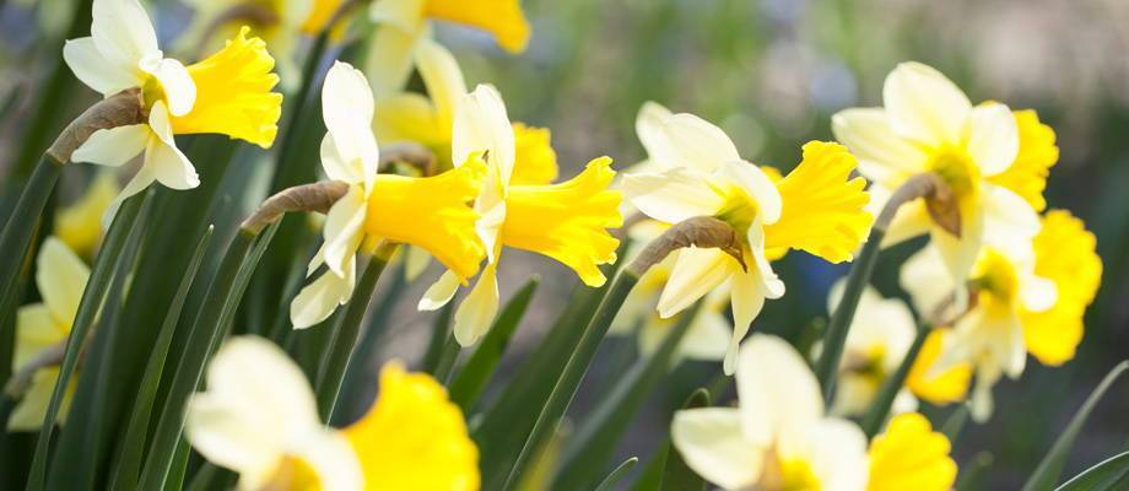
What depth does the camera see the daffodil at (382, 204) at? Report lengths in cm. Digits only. 73.8
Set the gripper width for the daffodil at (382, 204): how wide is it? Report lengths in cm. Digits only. 6.5
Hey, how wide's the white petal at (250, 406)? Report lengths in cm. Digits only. 3.0
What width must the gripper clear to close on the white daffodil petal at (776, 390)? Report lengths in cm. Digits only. 2.4
